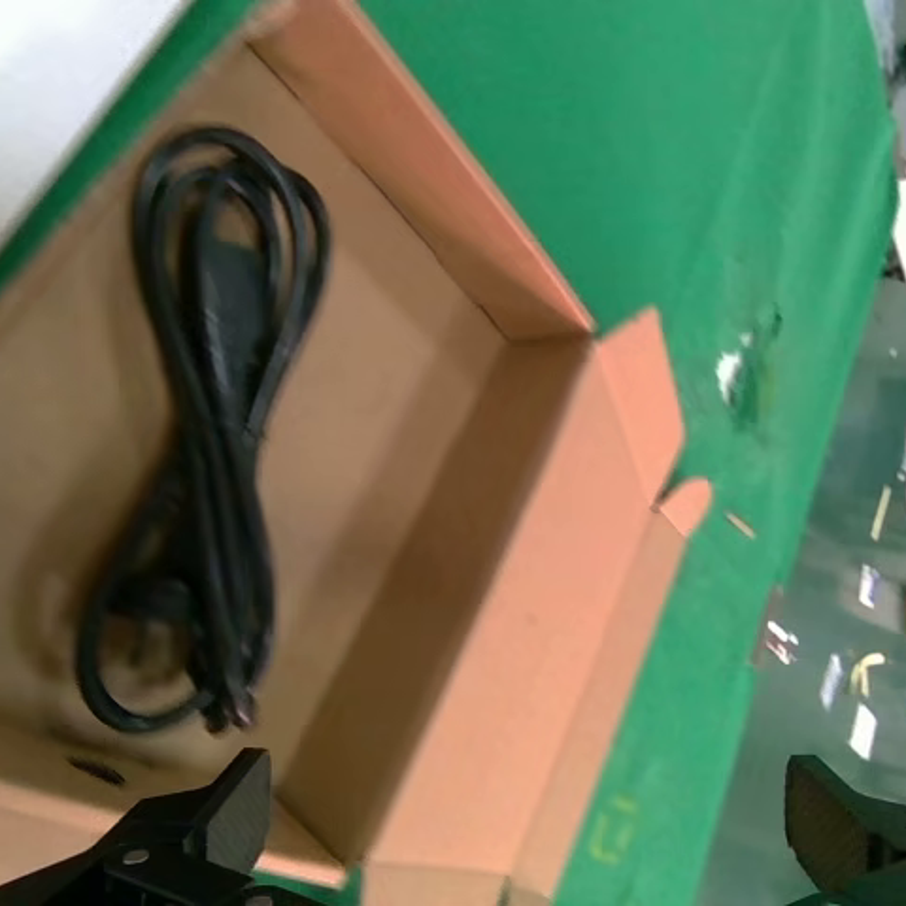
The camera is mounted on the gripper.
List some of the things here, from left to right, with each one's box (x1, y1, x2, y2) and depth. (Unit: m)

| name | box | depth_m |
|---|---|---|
| black power cable | [76, 126, 330, 732] | 0.239 |
| white board | [847, 704, 878, 761] | 3.258 |

